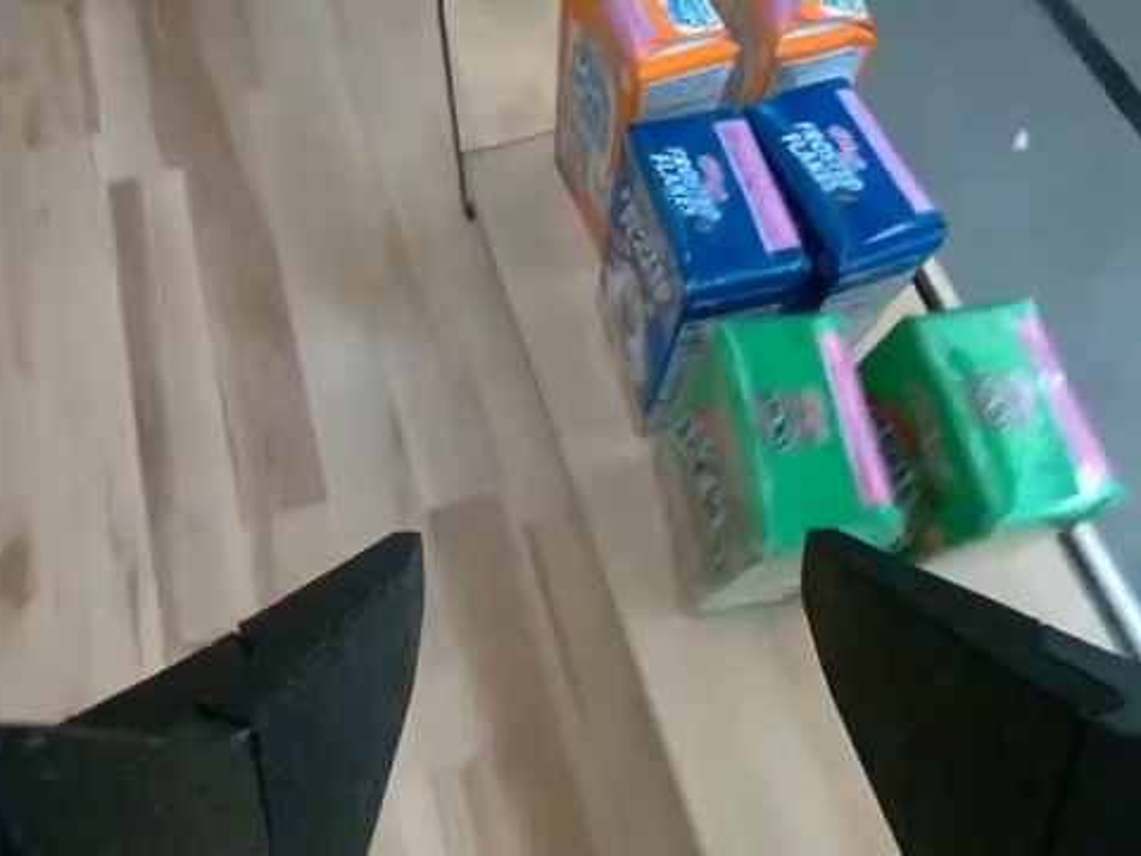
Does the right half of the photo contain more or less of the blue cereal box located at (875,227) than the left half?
More.
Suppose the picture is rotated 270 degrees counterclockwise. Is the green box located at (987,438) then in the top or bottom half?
Bottom.
